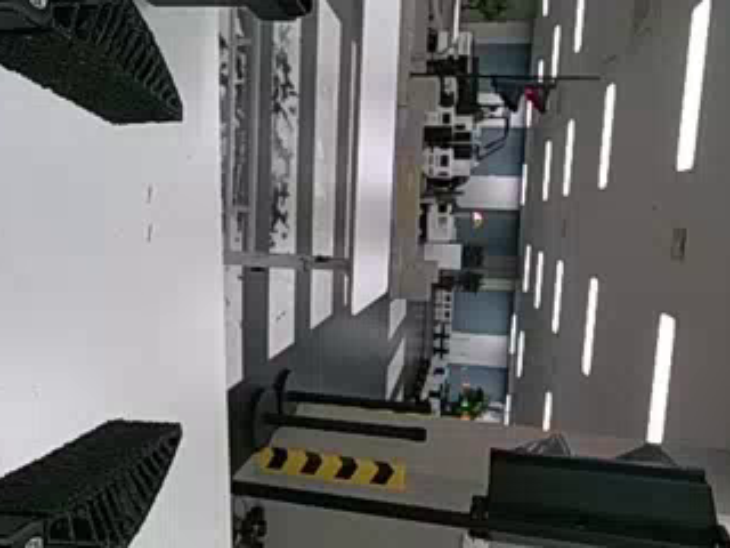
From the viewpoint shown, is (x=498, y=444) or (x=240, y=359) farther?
(x=498, y=444)

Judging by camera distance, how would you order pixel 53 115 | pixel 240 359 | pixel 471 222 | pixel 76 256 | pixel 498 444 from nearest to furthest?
pixel 53 115 → pixel 76 256 → pixel 240 359 → pixel 498 444 → pixel 471 222

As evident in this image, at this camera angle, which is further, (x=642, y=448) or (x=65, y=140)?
(x=642, y=448)

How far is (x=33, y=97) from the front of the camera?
1.102ft

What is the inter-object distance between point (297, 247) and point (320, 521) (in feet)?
5.148

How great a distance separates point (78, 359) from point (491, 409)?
1229.1 centimetres

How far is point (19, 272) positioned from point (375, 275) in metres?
1.320

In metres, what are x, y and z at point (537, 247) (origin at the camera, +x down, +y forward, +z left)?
(-0.564, 10.567, -3.699)

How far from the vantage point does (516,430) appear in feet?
9.920

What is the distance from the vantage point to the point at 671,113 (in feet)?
13.894

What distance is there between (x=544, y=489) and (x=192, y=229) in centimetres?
162.5

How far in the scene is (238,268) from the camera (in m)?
2.333

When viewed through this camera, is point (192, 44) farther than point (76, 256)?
Yes

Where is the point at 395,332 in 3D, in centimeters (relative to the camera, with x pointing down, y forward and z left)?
(90.4, 769.2, -48.2)

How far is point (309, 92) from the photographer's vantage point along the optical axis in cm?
314.7

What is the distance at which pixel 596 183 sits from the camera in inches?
261.48

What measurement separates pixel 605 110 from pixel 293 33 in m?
4.925

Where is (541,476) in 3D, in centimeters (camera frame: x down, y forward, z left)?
(70.7, 171.6, -61.8)

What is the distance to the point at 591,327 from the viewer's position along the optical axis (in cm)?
632.8

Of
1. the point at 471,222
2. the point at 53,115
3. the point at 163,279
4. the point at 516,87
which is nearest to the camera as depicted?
the point at 53,115

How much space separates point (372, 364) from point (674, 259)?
3.355 meters

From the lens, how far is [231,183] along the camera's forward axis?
7.007ft

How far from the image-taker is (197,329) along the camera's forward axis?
1.837 ft
